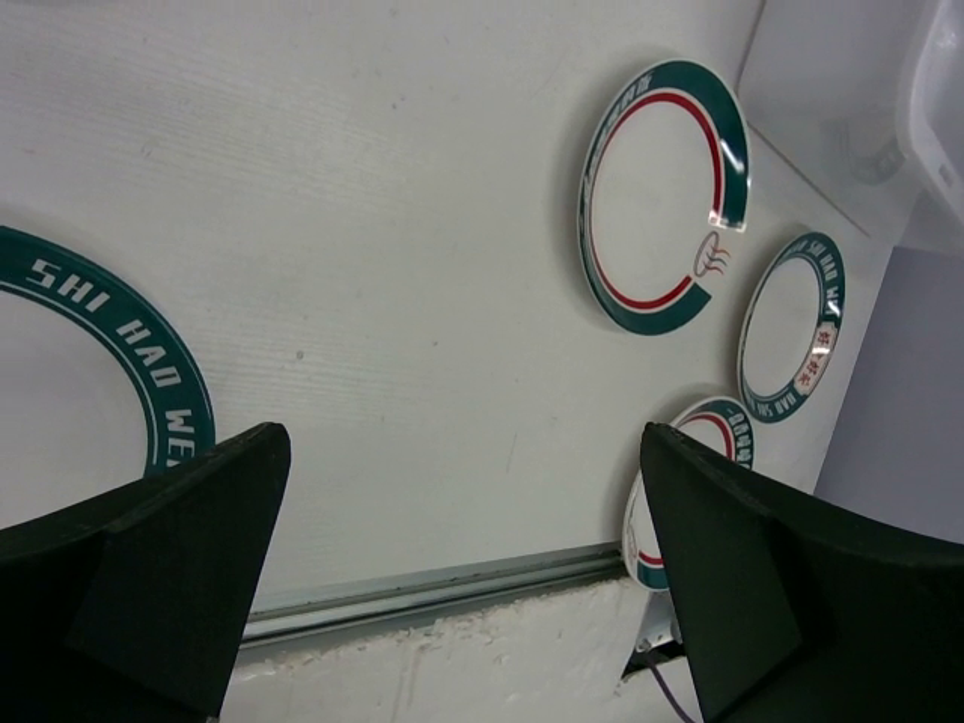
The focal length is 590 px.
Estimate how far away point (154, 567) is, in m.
0.090
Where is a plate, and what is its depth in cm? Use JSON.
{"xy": [665, 189], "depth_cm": 45.2}
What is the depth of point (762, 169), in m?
0.524
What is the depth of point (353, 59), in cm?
29.1
